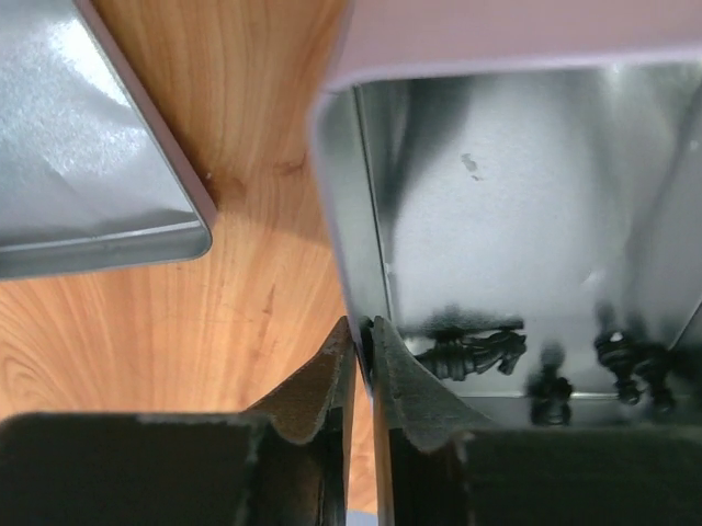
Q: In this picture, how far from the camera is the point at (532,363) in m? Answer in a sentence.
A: The distance between the lens and the point at (532,363) is 0.207m.
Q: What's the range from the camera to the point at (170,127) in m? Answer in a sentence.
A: The camera is separated from the point at (170,127) by 0.139m.
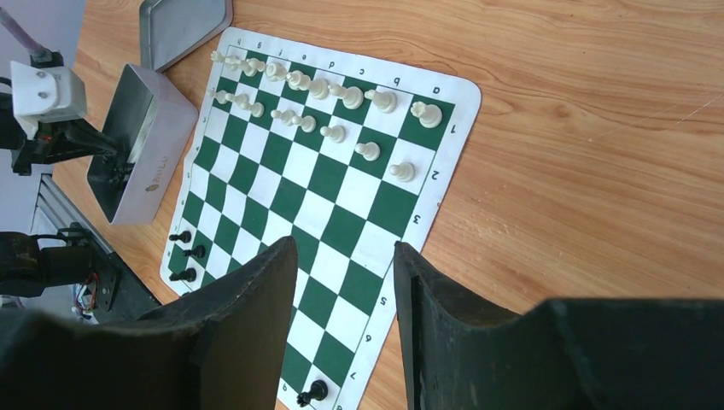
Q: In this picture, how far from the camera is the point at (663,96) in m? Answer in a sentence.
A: The distance between the lens and the point at (663,96) is 0.209m.
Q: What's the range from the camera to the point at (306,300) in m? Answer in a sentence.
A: The camera is separated from the point at (306,300) by 0.350m.
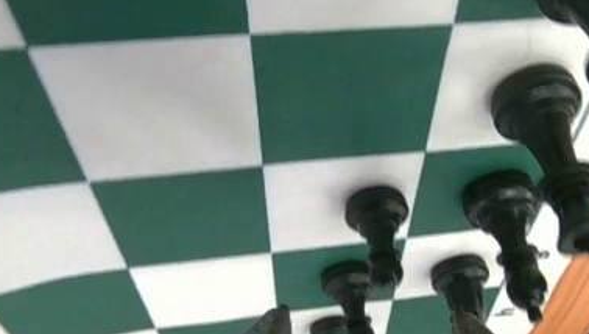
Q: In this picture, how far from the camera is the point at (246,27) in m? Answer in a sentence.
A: The distance between the lens and the point at (246,27) is 0.122m.
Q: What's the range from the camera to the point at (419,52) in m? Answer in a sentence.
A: The camera is separated from the point at (419,52) by 0.130m.
